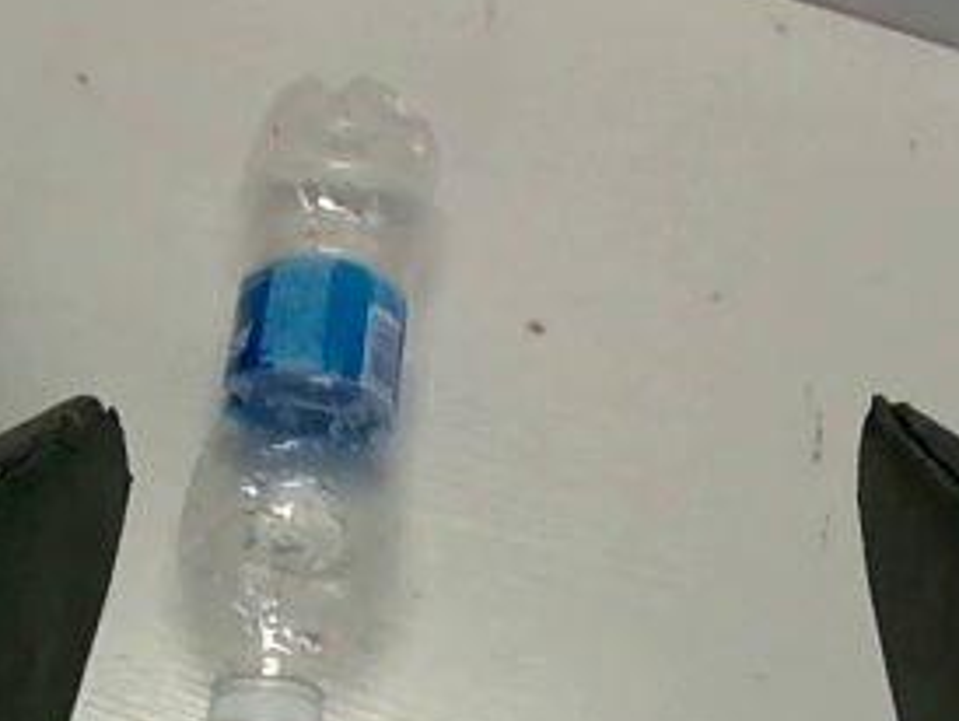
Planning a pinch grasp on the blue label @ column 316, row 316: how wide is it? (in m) 0.052 meters
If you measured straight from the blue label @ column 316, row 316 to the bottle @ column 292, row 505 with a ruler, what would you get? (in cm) 6.0 centimeters
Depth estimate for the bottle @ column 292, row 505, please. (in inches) 16.1 inches
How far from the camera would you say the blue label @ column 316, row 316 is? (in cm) 42.9 centimeters
